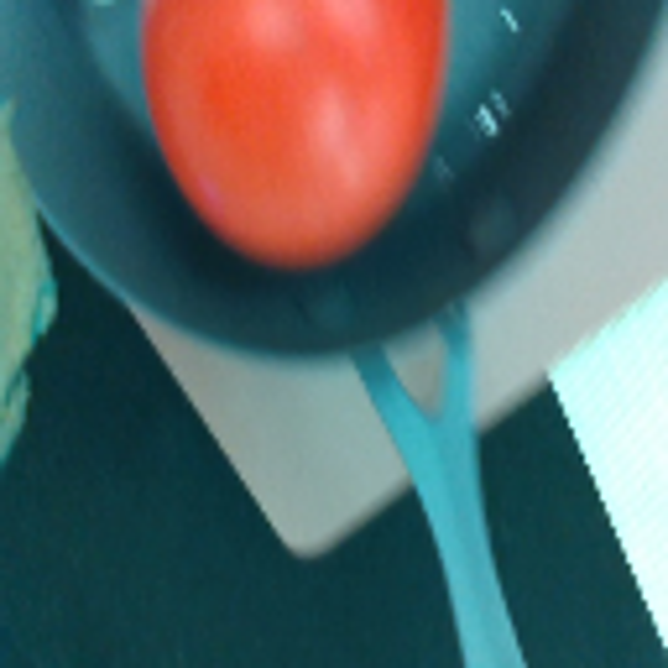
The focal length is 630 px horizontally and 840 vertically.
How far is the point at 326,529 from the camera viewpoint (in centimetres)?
17.1

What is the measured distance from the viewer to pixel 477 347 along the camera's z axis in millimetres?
151

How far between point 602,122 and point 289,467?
0.314 feet

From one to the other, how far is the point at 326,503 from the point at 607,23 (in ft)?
0.345

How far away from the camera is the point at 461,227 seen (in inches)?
4.89

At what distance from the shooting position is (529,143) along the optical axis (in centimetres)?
12.1

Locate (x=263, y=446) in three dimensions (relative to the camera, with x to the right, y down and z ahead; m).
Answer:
(-0.018, 0.020, 0.162)

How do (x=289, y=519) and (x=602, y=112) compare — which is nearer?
(x=602, y=112)

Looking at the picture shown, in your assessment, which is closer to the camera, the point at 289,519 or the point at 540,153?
the point at 540,153

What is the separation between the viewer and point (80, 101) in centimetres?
13.2

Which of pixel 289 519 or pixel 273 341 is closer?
pixel 273 341

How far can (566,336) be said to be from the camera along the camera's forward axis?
0.152 metres

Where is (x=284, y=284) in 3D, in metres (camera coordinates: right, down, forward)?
(-0.010, -0.008, 0.128)

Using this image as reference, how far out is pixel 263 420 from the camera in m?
0.160

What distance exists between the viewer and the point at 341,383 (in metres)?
0.156

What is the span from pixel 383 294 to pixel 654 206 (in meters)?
0.066

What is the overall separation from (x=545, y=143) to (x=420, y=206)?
0.088ft

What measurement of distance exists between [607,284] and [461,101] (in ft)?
0.157

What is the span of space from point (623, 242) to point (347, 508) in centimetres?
8.3

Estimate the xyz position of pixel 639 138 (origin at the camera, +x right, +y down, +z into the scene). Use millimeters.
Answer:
(65, -32, 136)

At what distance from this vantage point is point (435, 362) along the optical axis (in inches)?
5.99
